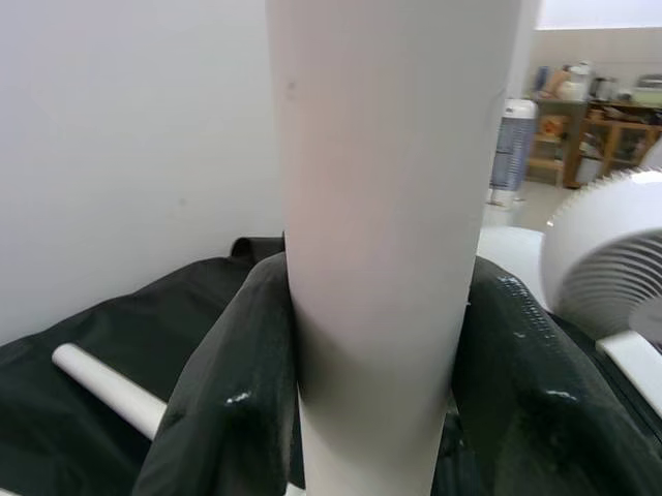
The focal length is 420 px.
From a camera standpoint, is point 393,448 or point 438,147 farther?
point 393,448

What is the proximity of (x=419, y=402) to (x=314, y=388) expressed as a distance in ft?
0.06

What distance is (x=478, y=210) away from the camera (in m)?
0.06

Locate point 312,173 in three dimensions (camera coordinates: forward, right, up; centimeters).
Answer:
(6.0, -0.3, 1.1)

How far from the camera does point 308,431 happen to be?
0.289 feet

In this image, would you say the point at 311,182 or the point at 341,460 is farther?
the point at 341,460

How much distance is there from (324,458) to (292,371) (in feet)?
0.09

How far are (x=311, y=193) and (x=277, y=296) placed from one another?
0.02 m

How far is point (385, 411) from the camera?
0.245 feet

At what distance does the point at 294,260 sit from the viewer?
0.230ft

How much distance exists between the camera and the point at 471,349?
72 mm

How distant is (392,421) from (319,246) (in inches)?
1.43

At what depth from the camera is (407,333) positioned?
2.61 inches

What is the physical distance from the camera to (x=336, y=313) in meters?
0.07

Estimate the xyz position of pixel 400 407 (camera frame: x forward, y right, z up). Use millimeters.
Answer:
(74, 12, -29)

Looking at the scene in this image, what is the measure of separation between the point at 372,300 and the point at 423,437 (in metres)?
0.04

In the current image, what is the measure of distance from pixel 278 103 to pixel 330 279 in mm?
28

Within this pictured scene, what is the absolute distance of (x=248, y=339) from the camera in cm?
6.4

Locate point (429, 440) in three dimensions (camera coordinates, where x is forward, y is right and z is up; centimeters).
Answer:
(8.3, 1.9, -3.9)

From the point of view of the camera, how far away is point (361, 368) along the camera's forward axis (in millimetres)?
70
